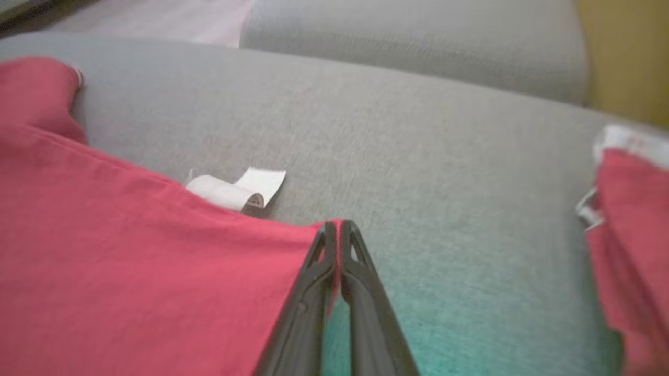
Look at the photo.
Between the spot at (568,60) and the spot at (329,87), the nearer to the camera turns out to be the spot at (329,87).
distance from the spot at (372,13) to the spot at (146,88) is roughly 0.314 m
The camera sees the spot at (372,13) at a depth of 0.362 m.
